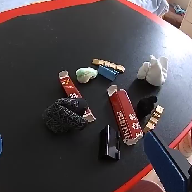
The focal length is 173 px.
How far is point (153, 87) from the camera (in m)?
0.277
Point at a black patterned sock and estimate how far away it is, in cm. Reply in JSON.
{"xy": [65, 115], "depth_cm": 18.4}
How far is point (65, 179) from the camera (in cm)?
17.6
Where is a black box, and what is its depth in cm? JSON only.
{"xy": [110, 143], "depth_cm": 19.6}
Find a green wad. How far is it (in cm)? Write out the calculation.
Position in the image: (86, 74)
Edges: (76, 75), (97, 74)
Apparent span = sqrt((97 - 76)^2 + (75 - 74)^2) = 21 px
True span ≈ 3.4 cm
Depth = focal length * true span / apparent span = 173 * 3.4 / 21 = 28.0 cm
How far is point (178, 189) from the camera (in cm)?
6.1
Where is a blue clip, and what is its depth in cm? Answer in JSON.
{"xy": [107, 72], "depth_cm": 28.2}
